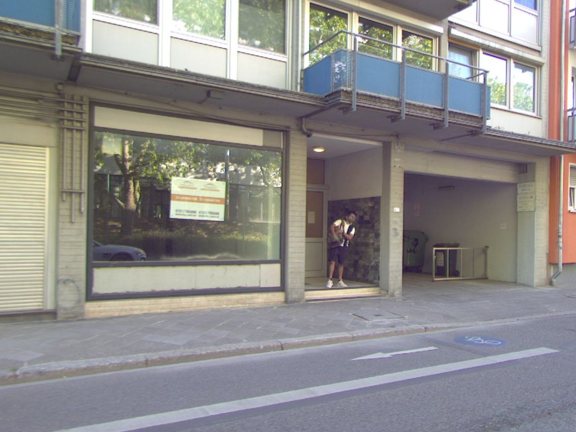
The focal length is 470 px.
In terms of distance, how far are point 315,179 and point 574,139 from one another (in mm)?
7406

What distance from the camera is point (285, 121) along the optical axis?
9.30 metres

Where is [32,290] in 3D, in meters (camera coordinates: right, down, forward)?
(-3.87, 1.09, 7.26)

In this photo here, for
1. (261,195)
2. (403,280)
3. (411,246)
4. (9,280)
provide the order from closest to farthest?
(9,280), (261,195), (403,280), (411,246)

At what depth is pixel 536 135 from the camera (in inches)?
457

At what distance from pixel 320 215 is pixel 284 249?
3.56 metres

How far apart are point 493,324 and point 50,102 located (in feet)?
26.7

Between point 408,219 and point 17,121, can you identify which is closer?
point 17,121

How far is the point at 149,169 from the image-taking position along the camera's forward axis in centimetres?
1325

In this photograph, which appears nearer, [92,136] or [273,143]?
[92,136]

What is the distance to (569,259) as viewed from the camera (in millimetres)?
13852

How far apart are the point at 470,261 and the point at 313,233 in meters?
5.64

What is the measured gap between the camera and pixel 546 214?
13.3 meters

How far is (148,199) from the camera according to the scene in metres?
20.2

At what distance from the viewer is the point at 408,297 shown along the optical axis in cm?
1027

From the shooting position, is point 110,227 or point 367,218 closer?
point 367,218

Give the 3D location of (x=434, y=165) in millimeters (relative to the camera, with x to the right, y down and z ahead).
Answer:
(3778, -1229, 11995)

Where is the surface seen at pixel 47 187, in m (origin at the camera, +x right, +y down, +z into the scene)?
(-3.69, -0.41, 7.38)

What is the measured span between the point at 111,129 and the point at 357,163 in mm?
5842

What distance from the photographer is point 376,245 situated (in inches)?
419

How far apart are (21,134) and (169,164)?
4908 millimetres

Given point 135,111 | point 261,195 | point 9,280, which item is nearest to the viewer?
point 9,280

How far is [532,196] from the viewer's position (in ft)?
42.8
